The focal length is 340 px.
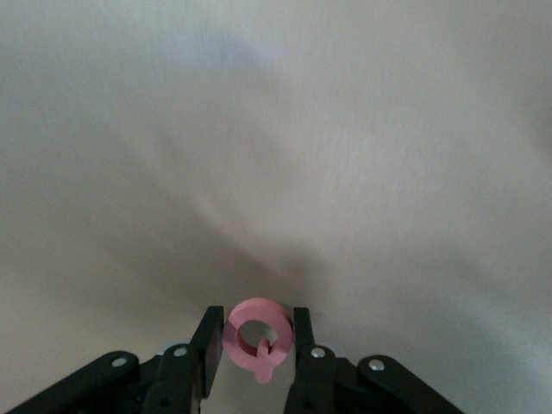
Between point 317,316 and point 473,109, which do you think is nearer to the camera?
point 473,109

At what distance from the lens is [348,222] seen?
0.530ft

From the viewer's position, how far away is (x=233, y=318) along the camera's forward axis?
0.141 meters

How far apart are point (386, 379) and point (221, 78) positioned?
134mm

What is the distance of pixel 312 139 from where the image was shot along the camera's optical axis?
15.4 cm

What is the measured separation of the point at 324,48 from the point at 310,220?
0.077m

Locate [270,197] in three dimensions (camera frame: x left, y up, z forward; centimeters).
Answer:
(0.4, 0.6, 16.0)

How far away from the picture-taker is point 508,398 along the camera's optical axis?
0.179 meters

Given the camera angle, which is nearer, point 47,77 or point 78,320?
point 47,77

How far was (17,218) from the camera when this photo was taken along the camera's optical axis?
6.48 inches

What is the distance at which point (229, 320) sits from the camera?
0.142 metres

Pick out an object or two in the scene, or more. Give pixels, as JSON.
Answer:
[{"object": "pink ring-shaped letter", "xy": [256, 337]}]

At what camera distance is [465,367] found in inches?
6.93

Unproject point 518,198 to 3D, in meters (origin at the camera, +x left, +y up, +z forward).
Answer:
(-0.114, 0.006, 0.157)

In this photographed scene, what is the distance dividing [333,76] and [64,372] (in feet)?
0.684

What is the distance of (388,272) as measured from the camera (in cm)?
16.6

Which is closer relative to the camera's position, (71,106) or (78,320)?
(71,106)

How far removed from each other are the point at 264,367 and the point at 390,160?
0.108m
